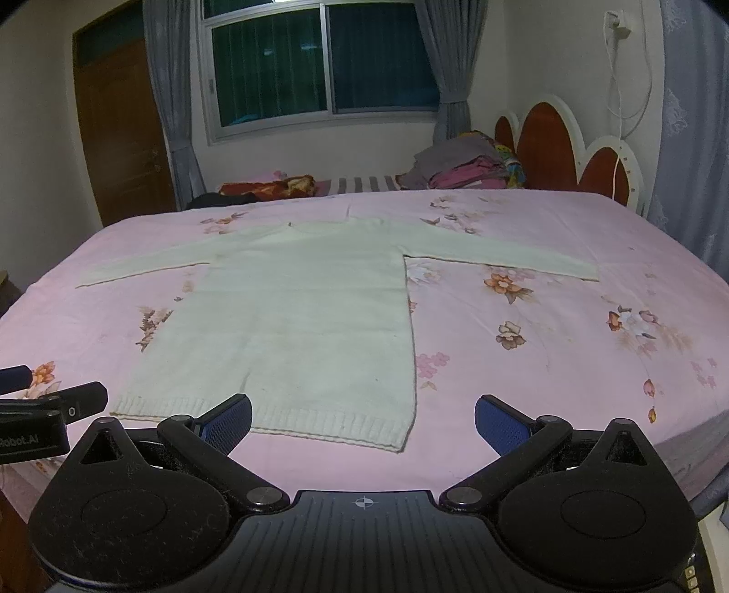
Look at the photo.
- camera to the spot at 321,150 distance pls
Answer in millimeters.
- The depth is 2106 mm.
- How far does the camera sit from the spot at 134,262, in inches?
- Close to 26.0 in.
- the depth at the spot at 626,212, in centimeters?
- Its depth is about 76.4 cm.
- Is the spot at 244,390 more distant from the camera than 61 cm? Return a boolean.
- False
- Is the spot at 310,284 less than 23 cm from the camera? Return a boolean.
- False
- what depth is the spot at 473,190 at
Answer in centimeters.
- I'd say 91.5 cm.
